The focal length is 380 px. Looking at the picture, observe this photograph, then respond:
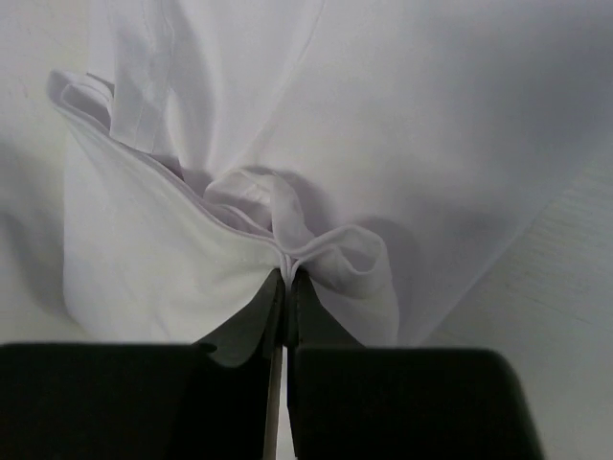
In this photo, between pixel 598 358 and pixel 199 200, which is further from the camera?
pixel 199 200

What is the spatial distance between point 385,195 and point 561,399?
0.335 ft

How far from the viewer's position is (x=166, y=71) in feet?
0.522

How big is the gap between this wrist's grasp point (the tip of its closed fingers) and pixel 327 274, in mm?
17

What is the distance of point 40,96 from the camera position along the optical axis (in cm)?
22.0

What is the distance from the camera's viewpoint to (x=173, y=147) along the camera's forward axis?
6.69 inches

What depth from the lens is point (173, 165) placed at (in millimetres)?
173

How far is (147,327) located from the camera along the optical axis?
243 mm

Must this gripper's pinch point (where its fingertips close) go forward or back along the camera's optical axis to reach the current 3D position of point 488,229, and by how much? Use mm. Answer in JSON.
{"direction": "back", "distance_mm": 24}

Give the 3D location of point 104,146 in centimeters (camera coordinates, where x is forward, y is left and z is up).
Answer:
(18.7, 10.2, 4.5)

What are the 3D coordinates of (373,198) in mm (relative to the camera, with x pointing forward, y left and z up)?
(139, -25, 14)

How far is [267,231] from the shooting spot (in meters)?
0.151

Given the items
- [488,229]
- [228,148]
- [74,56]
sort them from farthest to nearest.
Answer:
1. [74,56]
2. [228,148]
3. [488,229]

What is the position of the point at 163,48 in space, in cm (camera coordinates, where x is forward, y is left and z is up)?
(15.6, 6.0, 7.9)

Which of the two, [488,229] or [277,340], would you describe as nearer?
[277,340]

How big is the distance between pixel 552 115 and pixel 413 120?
40 millimetres

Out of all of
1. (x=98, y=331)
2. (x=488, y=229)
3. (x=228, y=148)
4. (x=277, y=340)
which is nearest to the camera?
(x=277, y=340)

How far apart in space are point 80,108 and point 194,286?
106mm

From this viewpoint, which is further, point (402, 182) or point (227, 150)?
point (227, 150)

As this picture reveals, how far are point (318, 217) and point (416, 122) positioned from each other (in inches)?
2.03

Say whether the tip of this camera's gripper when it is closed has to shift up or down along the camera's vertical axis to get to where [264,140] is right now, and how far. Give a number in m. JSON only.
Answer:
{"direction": "up", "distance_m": 0.055}

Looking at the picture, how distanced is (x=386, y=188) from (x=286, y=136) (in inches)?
1.71

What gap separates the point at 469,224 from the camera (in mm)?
127

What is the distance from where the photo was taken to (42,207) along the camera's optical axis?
0.269 metres

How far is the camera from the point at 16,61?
0.218 metres

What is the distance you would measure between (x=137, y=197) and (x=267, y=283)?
0.357 ft

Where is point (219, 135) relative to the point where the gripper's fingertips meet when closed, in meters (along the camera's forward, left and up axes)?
(0.010, 0.031, 0.059)
